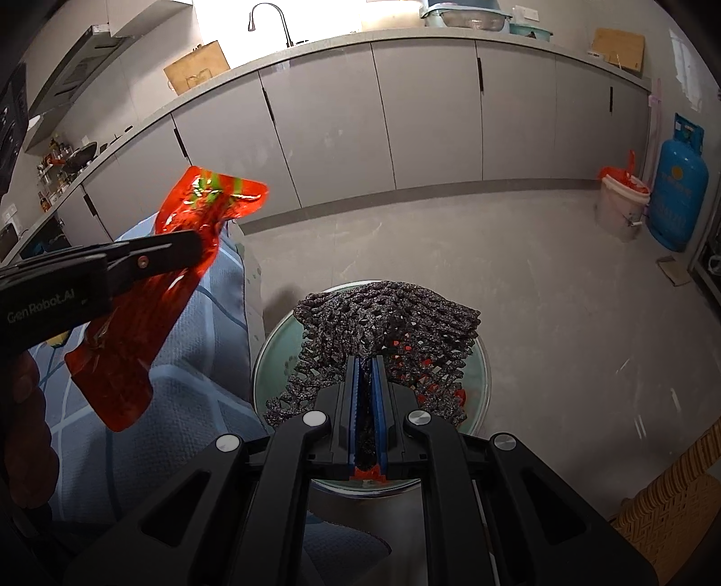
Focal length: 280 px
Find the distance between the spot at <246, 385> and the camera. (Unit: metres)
0.234 meters.
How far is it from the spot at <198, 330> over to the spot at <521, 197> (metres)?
1.352 meters.
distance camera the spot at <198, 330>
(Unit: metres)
0.195 meters.
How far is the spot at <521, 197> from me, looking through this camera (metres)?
1.094 meters.
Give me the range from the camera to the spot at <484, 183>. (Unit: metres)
1.109 meters.
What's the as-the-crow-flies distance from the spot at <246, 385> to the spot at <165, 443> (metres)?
0.124 meters.
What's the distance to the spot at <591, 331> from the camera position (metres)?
0.593 meters.
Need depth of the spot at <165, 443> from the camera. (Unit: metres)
0.110 meters.
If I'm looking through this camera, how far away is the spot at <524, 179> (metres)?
1.075 meters.
